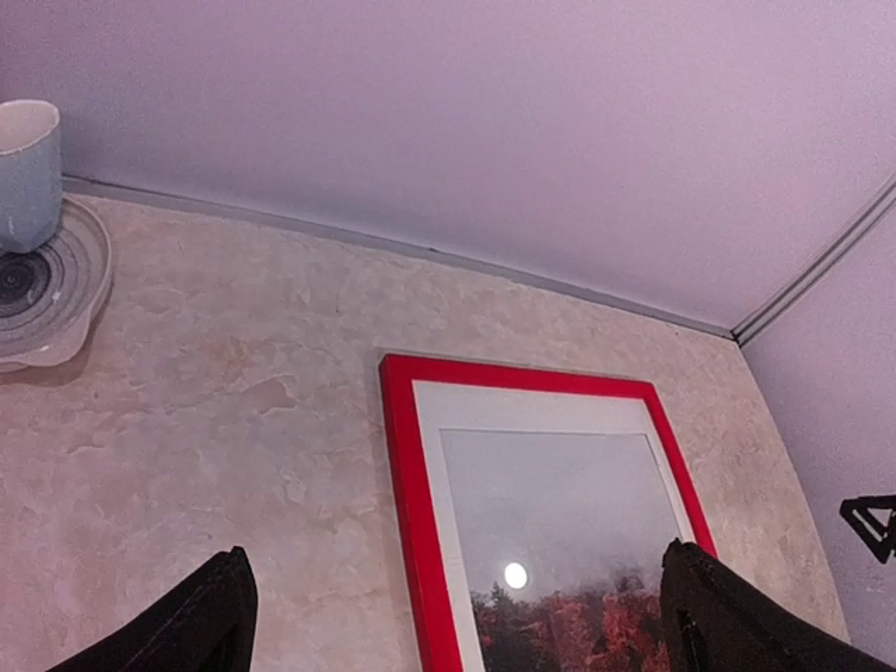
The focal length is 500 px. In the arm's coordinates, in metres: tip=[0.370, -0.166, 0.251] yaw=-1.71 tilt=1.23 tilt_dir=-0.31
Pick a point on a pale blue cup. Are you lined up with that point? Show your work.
Pale blue cup: pixel (35, 174)
Going straight down, the gripper lands at: (289, 653)
Offset right in the image ≈ -0.271 m
Offset up in the image ≈ 0.242 m
Image right, in the arm's axes = (cos(yaw), sin(yaw)) = (cos(-1.71), sin(-1.71)) = (-0.139, -0.990)
Image up, in the arm's axes = (-sin(yaw), cos(yaw)) = (0.990, -0.139)
Move = offset right * image right + offset up * image up = -0.271 * (-0.139, -0.990) + 0.242 * (0.990, -0.139) = (0.277, 0.235) m
Target = tip + move = (0.370, -0.166) + (0.277, 0.235) = (0.647, 0.069) m
Distance to move = sqrt(0.277^2 + 0.235^2) = 0.363 m
Lined up (within 0.02 m)? 0.363 >= 0.02, so no
